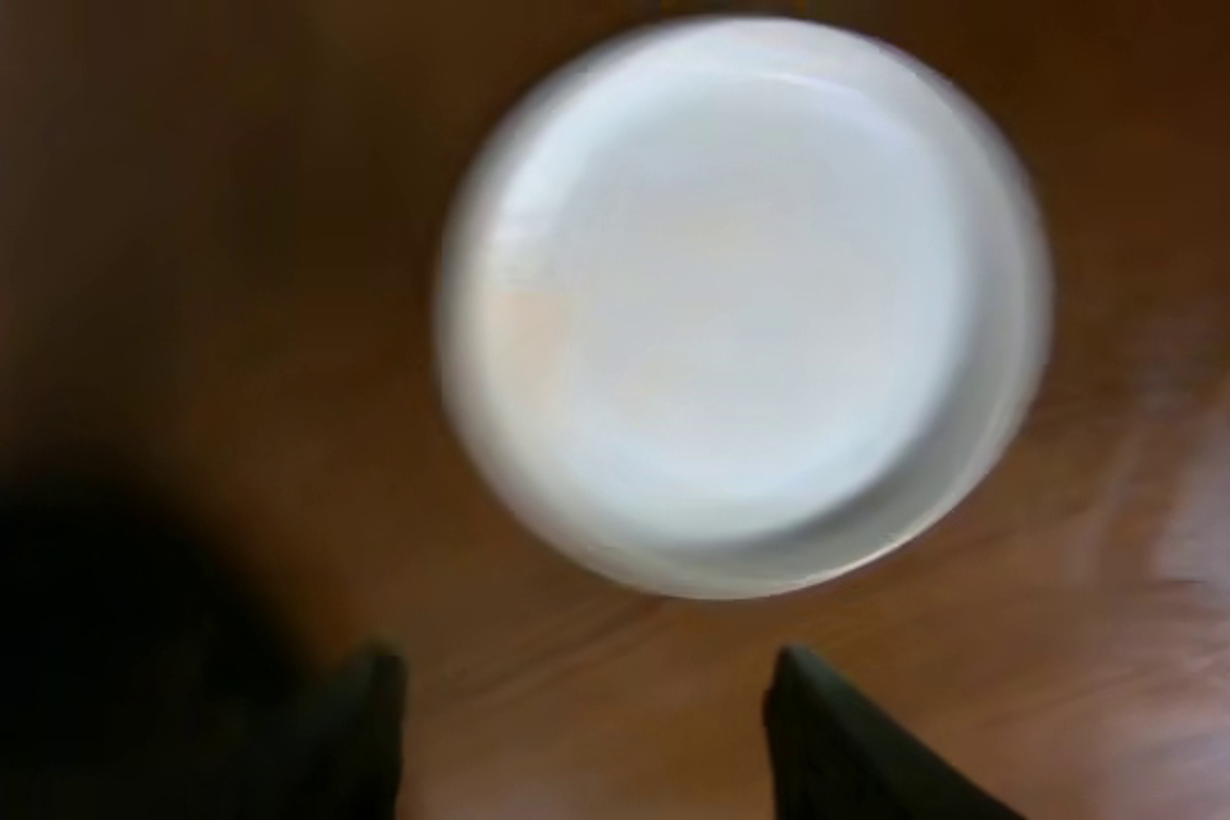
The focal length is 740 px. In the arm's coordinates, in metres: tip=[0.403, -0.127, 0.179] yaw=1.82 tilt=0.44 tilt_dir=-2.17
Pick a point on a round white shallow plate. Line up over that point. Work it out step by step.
Round white shallow plate: at (741, 308)
Going straight down, the gripper lands at: (734, 454)
Error right in the image ≈ 0.001 m
Error up in the image ≈ 0.053 m
Image right, in the arm's axes = (cos(yaw), sin(yaw)) = (cos(1.82), sin(1.82)) = (-0.247, 0.969)
Image up, in the arm's axes = (-sin(yaw), cos(yaw)) = (-0.969, -0.247)
Move = error right × image right + error up × image up = 0.001 × (-0.247, 0.969) + 0.053 × (-0.969, -0.247) = (-0.052, -0.012) m
New position = tip + move = (0.403, -0.127) + (-0.052, -0.012) = (0.351, -0.139) m
Distance to move = √((-0.052)² + (-0.012)²) = 0.053 m
Lined up before moving (within 0.02 m)? 0.053 ≥ 0.02, so no
